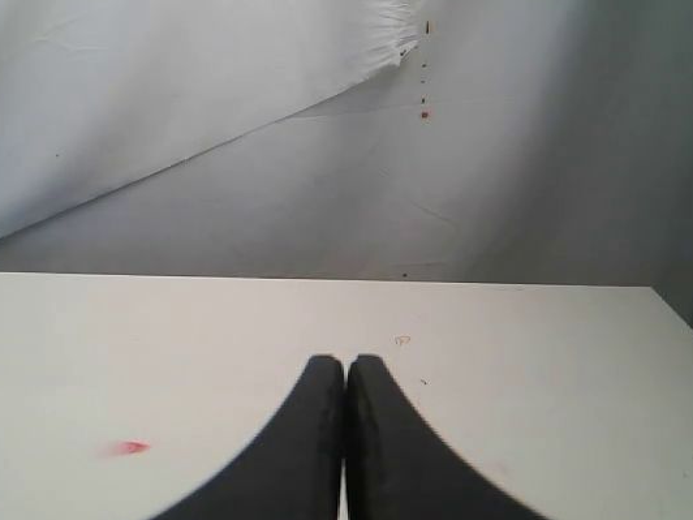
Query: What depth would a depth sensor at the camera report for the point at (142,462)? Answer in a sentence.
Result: In this image, the depth of the point at (142,462) is roughly 435 millimeters.
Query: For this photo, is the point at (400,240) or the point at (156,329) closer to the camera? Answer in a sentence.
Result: In the depth comparison of the point at (400,240) and the point at (156,329), the closer one is the point at (156,329).
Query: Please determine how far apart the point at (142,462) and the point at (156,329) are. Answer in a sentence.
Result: The point at (142,462) and the point at (156,329) sit about 186 millimeters from each other.
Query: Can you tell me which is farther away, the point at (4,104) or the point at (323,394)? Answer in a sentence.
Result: In terms of distance to the camera, between the point at (4,104) and the point at (323,394) the larger belongs to the point at (4,104).
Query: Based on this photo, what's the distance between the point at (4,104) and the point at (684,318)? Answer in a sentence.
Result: The Euclidean distance from the point at (4,104) to the point at (684,318) measures 1082 millimeters.
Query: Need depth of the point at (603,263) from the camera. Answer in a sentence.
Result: Along the camera's viewing axis, the point at (603,263) is 1018 millimeters out.
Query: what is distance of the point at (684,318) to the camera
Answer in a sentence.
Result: Looking through the camera, the point at (684,318) is about 1064 millimeters away.
